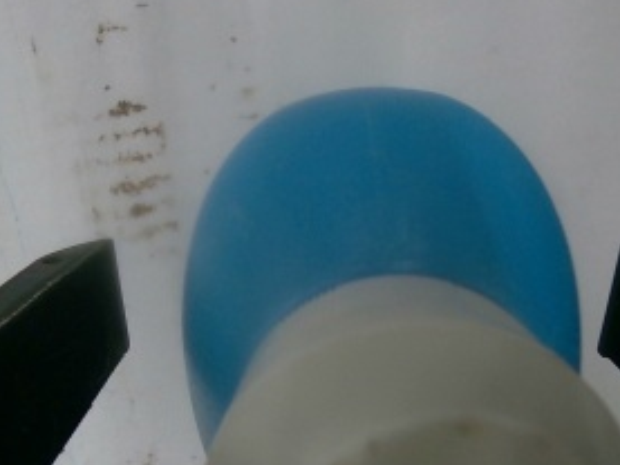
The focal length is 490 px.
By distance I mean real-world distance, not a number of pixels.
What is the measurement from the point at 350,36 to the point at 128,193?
0.396 feet

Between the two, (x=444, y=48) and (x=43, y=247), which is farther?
(x=43, y=247)

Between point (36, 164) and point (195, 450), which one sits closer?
point (36, 164)

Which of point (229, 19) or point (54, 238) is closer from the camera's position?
point (229, 19)

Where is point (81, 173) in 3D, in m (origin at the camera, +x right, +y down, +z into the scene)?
(-0.104, -0.027, 0.223)

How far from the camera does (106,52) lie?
21.2cm

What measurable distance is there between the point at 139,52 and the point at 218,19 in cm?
3.7

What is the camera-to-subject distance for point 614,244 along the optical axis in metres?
0.22

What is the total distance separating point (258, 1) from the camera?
8.11 inches

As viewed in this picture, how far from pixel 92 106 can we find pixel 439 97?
153 mm

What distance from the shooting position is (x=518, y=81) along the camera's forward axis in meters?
0.21

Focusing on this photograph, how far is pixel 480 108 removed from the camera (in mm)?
210

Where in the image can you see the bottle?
(377, 249)

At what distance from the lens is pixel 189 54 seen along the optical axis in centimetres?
21.1

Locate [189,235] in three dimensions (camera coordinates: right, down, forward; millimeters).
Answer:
(-56, 2, 226)

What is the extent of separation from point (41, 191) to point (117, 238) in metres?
0.04

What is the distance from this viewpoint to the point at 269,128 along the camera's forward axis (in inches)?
7.96

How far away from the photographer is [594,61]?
0.20 metres
